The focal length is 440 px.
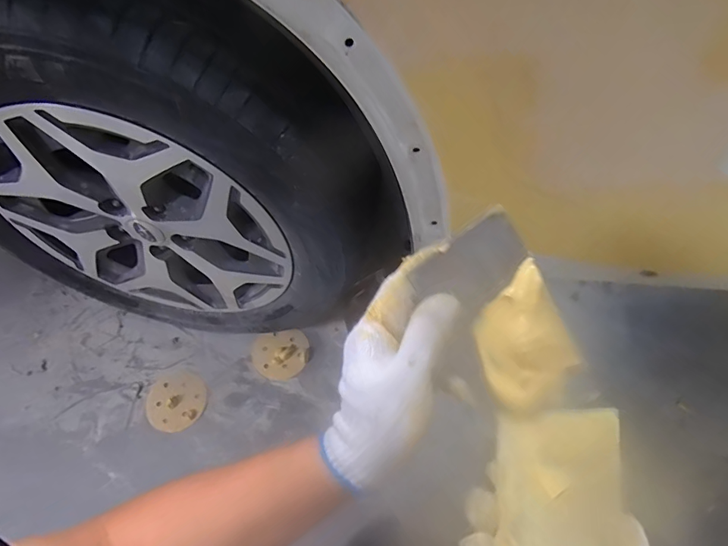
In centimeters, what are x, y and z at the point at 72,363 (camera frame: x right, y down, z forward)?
(-62.6, 19.4, 91.5)

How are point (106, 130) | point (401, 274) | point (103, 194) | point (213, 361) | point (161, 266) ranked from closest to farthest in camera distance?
point (401, 274), point (106, 130), point (103, 194), point (161, 266), point (213, 361)

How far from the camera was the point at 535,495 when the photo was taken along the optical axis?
28.5cm

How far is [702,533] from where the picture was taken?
2.459ft

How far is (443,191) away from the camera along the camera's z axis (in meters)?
0.449

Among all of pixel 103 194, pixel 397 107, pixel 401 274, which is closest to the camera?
pixel 401 274

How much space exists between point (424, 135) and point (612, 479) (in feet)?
0.978

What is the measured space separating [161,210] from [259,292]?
212mm

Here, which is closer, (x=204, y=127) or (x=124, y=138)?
(x=204, y=127)

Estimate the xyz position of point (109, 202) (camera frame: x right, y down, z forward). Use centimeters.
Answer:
(-38.3, -10.6, 64.2)

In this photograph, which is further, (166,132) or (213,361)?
(213,361)

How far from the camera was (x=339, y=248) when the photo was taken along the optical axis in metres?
0.597

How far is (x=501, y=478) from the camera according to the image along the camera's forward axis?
0.960ft

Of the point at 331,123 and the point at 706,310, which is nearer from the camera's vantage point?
the point at 331,123

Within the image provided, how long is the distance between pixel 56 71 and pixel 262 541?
18.64 inches

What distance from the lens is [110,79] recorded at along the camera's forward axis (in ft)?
1.421

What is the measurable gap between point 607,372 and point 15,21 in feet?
3.460

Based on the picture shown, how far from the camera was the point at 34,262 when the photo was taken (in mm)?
816

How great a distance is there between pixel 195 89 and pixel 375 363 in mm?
322

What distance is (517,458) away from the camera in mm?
293

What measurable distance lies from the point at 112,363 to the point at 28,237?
31.5 centimetres

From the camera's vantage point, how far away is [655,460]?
0.827 metres

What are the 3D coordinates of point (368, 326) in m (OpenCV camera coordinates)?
(0.002, 0.036, 0.295)
